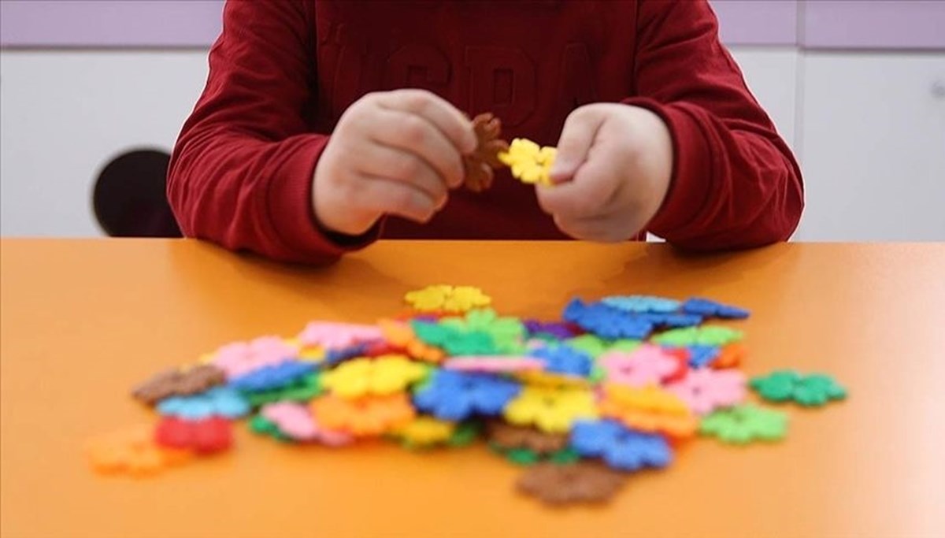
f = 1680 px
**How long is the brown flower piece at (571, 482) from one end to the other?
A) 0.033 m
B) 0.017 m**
A) 0.033 m

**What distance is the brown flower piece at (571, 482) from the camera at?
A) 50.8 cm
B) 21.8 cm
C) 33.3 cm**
A) 50.8 cm

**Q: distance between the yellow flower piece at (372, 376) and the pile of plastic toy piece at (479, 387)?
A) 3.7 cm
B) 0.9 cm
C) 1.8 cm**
A) 3.7 cm

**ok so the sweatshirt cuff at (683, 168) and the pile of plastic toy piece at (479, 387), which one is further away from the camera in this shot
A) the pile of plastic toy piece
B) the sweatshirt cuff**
B) the sweatshirt cuff

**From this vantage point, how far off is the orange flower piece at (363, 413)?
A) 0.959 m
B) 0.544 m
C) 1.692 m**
B) 0.544 m

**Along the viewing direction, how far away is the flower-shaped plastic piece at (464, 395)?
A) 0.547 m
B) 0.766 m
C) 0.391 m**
A) 0.547 m

